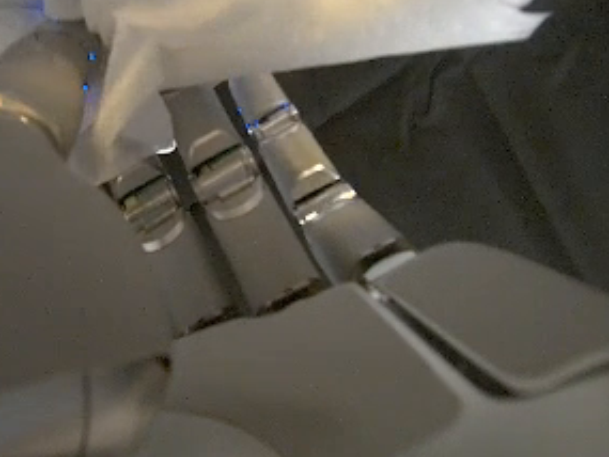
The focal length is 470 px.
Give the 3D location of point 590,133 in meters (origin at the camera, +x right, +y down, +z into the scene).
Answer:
(0.174, -0.058, 0.385)

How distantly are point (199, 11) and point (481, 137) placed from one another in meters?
0.34

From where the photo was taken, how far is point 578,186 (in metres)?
0.40

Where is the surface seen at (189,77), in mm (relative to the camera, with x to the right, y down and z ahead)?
(-26, -32, 106)

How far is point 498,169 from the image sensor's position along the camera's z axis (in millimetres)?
413

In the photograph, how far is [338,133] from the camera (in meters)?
0.45

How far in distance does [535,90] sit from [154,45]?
0.34 metres

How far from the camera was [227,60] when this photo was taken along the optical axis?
0.11 metres

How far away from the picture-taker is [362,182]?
457mm

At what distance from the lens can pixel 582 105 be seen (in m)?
0.38

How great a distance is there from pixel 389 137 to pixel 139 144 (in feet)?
1.15

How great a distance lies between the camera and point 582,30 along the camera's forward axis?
0.36 meters

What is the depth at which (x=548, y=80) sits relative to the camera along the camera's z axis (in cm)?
38.0

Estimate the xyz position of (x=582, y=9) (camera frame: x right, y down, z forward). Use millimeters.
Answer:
(160, -125, 359)

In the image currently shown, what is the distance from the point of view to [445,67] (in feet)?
1.30
